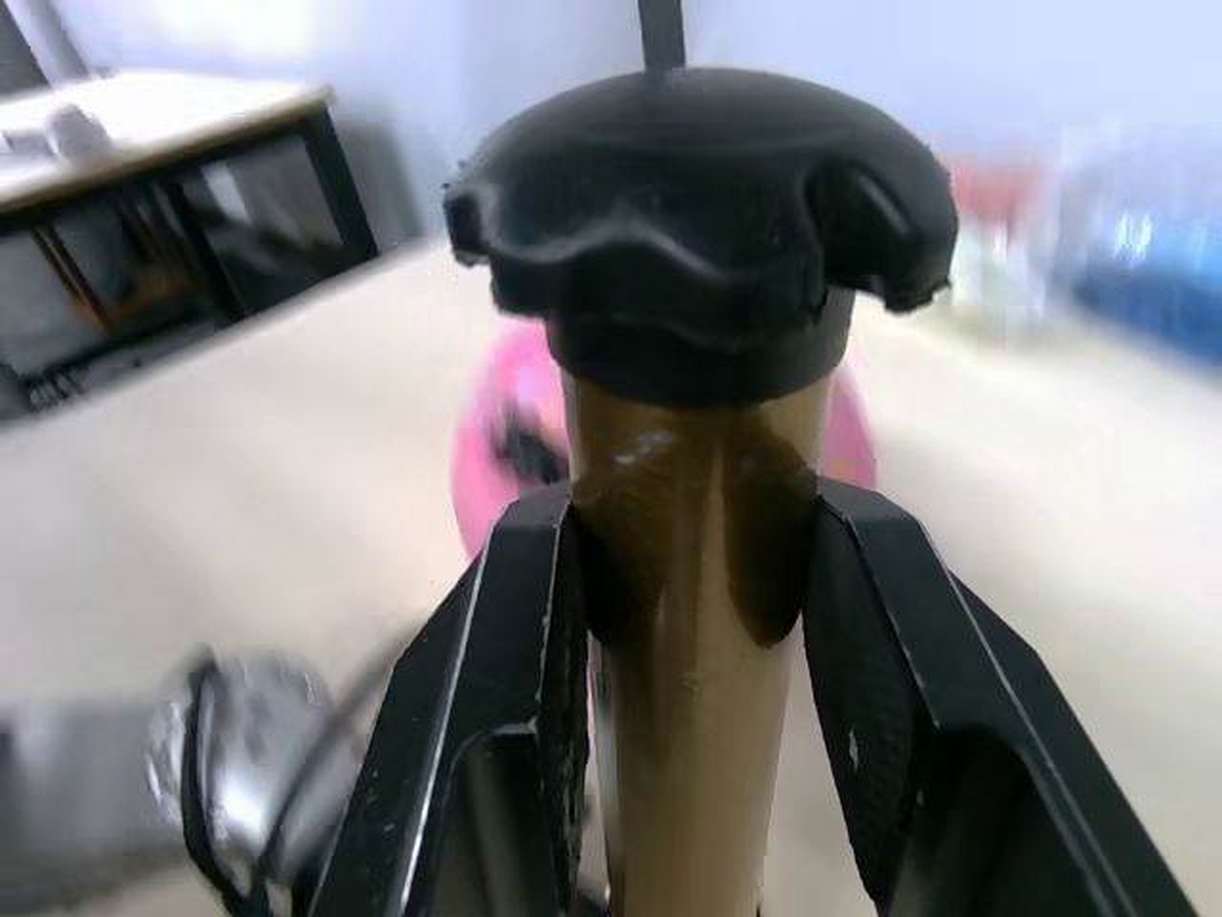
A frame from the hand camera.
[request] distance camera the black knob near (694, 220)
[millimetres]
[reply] 60 mm
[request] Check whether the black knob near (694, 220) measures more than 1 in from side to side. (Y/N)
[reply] Y
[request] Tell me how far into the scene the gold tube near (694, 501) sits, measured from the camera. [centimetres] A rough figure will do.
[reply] 7 cm
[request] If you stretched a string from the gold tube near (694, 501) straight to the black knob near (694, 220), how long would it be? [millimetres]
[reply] 28 mm
